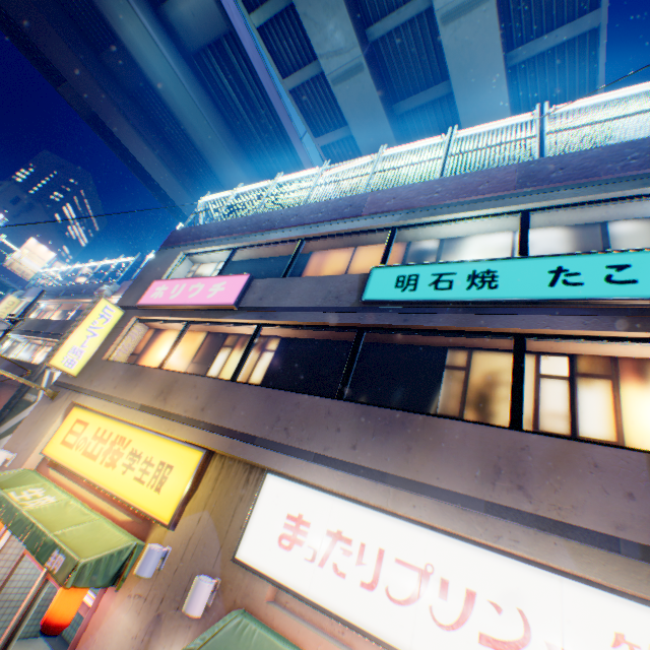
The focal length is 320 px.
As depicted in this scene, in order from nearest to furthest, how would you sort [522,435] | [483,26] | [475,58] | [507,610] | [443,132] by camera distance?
[507,610] → [522,435] → [483,26] → [475,58] → [443,132]

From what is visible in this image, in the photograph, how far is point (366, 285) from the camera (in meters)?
6.91

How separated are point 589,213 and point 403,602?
7.23 metres

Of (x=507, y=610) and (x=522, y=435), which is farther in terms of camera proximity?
(x=522, y=435)

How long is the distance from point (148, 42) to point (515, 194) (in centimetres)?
2318

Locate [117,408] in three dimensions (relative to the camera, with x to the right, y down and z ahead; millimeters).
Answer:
(-5252, 2119, 8219)

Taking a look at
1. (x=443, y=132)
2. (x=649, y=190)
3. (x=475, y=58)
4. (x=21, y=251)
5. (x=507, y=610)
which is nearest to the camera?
(x=507, y=610)

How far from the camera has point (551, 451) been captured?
4012mm

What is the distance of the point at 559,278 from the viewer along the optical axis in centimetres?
520

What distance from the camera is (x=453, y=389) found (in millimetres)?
5590

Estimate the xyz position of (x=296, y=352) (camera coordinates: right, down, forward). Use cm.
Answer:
(-68, 66, 768)

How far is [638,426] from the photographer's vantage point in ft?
14.1

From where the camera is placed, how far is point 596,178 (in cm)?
611

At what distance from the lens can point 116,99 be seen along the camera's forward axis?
23219mm

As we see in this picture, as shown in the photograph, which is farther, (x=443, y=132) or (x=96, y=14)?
(x=96, y=14)

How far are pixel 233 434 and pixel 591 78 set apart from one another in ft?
68.4

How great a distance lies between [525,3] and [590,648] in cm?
1997

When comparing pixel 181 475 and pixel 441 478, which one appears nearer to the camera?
pixel 441 478

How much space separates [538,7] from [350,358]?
17390mm

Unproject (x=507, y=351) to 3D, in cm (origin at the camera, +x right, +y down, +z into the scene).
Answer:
(313, 46, 557)

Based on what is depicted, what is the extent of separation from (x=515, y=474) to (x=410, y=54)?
1915 centimetres

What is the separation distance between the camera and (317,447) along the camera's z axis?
210 inches

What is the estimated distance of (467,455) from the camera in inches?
172
